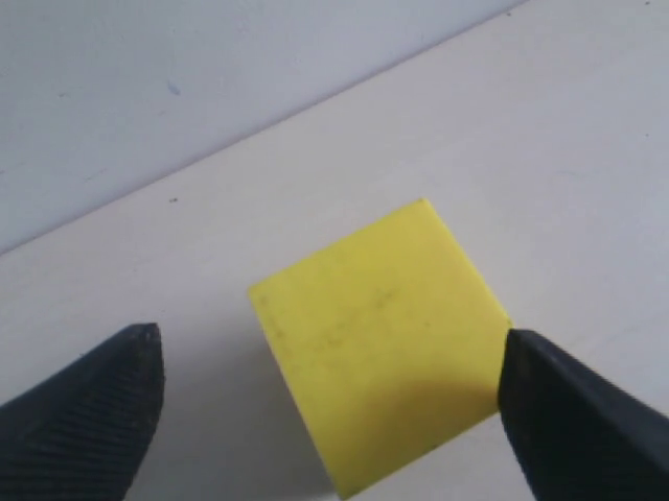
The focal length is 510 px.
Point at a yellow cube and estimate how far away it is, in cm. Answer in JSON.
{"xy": [384, 326], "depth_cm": 13.5}
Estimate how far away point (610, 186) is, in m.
0.210
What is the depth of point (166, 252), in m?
0.217
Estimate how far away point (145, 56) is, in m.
0.172
